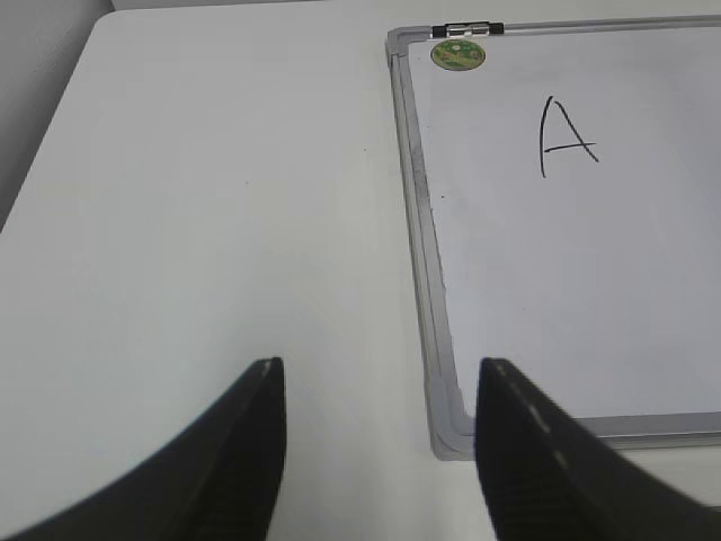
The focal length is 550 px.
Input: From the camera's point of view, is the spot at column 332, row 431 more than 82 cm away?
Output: No.
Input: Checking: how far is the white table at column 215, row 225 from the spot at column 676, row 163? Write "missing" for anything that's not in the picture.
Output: 37.9 cm.
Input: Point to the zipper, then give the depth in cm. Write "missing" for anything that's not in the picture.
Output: missing
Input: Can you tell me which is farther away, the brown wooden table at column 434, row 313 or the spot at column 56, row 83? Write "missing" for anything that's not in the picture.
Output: missing
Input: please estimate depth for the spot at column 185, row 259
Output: 42.6 cm.
